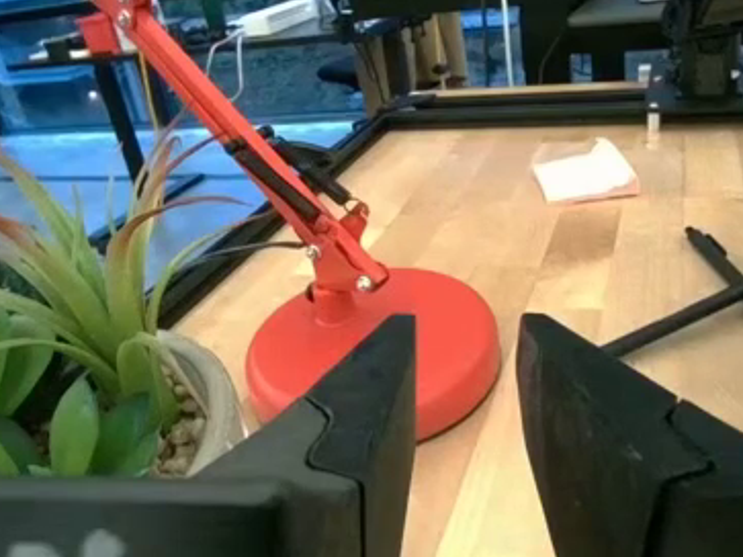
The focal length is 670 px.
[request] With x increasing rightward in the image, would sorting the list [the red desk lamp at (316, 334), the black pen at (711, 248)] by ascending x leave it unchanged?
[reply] yes
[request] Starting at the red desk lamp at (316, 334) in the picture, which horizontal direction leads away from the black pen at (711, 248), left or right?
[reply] left
